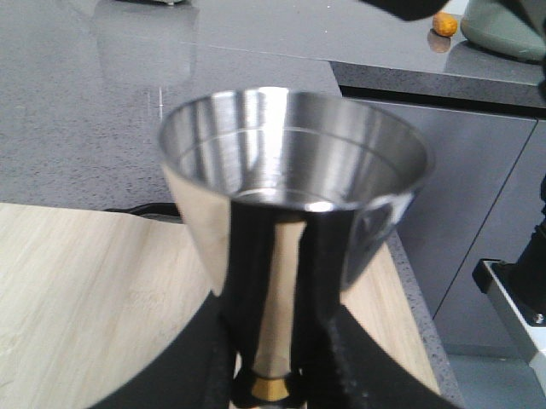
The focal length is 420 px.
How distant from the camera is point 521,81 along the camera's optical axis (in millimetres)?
742

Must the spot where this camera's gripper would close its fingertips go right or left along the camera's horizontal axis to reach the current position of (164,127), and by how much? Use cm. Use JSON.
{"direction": "left", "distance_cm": 2.2}

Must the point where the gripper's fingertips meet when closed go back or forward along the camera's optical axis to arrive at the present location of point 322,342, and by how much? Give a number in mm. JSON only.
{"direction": "back", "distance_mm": 36}

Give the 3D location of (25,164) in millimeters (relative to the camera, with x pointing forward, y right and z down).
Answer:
(348, -203, -19)

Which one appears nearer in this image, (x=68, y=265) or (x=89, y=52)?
(x=68, y=265)

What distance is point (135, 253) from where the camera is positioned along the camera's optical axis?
0.838 ft

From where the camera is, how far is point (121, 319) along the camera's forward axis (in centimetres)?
21.6

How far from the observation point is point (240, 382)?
0.220ft

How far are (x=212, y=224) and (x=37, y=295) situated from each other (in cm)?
19.9

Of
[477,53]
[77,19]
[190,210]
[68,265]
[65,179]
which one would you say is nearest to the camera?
[190,210]

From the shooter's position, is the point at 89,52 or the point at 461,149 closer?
the point at 89,52

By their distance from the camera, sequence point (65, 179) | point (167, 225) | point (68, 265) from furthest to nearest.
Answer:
1. point (65, 179)
2. point (167, 225)
3. point (68, 265)

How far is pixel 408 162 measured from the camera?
0.093m

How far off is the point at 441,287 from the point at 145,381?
1104mm

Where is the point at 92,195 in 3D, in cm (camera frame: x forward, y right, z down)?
(32.6, -13.9, 0.6)

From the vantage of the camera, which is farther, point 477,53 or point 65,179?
point 477,53

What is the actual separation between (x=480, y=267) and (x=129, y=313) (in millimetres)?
394

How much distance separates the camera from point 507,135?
2.623ft

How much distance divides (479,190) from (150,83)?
693 mm

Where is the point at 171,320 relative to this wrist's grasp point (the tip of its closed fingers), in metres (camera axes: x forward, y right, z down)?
(0.103, -0.053, 0.036)

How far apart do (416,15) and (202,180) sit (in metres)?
0.099

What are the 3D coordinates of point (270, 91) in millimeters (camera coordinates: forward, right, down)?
(108, -1, -25)

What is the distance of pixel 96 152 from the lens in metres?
0.378

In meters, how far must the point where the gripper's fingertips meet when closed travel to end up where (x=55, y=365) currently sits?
0.133

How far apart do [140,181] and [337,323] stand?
0.296 meters

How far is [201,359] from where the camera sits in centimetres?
7.2

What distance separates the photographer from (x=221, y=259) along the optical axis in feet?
0.234
